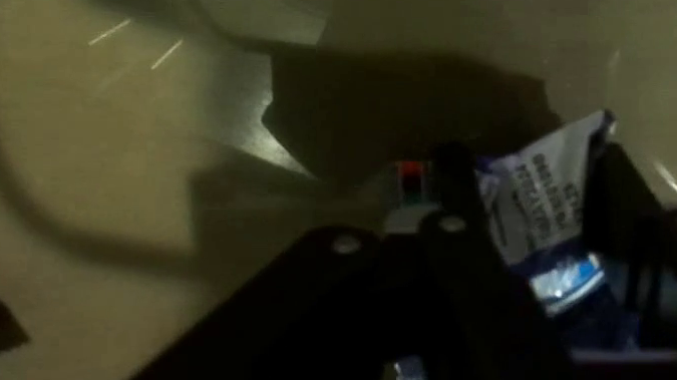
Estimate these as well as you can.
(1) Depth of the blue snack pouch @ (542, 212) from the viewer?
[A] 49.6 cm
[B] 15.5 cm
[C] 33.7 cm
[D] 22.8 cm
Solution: [B] 15.5 cm
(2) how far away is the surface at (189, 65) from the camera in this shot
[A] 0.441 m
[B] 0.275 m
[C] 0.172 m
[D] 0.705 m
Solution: [C] 0.172 m
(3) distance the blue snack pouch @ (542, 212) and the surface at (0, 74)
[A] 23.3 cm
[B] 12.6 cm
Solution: [B] 12.6 cm
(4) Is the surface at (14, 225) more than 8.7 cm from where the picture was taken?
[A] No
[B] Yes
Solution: [B] Yes
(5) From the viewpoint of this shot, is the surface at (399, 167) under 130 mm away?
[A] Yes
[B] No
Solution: [B] No
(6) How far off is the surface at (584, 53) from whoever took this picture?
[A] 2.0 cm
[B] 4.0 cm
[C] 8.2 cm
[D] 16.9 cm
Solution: [D] 16.9 cm
